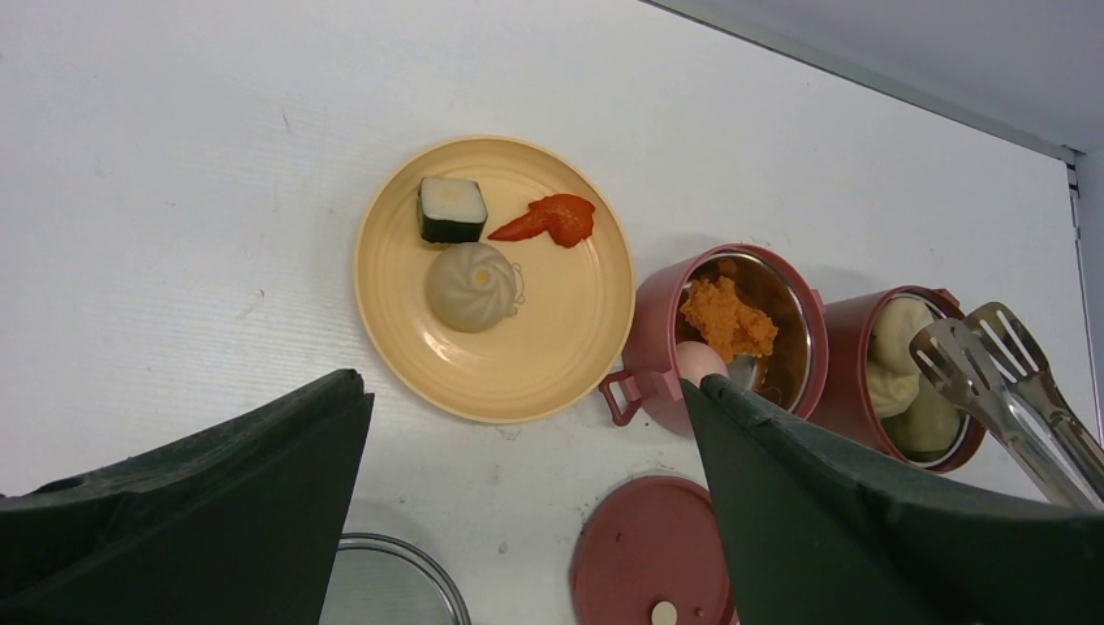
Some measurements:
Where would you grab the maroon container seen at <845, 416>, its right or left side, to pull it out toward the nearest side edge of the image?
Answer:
right
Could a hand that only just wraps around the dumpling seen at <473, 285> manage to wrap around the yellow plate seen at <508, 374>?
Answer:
no
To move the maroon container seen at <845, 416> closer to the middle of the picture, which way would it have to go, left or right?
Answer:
left
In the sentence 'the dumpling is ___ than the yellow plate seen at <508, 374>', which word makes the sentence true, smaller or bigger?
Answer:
smaller
